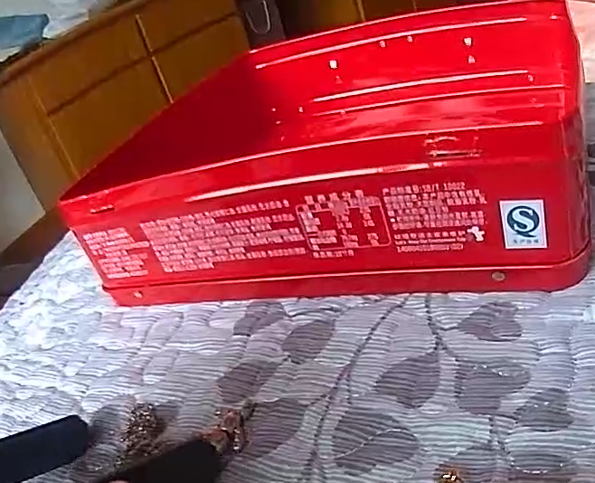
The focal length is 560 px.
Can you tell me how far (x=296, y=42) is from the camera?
0.414 m

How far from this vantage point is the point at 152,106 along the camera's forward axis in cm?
169.6

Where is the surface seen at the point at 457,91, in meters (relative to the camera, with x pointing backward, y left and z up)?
(-0.386, -0.110, 0.112)

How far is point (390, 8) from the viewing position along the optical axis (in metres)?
2.409

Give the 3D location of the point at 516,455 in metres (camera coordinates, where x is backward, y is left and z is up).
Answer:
(-0.140, -0.061, -0.060)

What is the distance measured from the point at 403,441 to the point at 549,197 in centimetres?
9.3

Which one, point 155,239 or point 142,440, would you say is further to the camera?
point 155,239

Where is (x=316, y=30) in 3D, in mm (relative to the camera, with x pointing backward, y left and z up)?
(-2352, -38, 937)

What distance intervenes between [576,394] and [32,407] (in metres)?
0.252

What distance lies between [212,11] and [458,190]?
5.953 feet

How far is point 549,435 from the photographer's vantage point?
0.461 ft

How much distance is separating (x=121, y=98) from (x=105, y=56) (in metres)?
0.144

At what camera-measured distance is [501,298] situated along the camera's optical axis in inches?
7.79

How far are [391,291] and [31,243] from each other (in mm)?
1970

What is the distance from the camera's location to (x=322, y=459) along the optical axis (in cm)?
16.6

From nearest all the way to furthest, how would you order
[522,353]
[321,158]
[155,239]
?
[522,353] < [321,158] < [155,239]

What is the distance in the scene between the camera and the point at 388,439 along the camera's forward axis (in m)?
0.163

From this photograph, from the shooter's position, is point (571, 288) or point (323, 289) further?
point (323, 289)

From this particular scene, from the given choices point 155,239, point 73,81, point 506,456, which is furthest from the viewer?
point 73,81

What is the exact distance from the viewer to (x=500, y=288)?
20.0cm

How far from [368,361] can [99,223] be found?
0.497ft

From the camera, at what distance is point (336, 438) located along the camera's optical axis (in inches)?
6.73
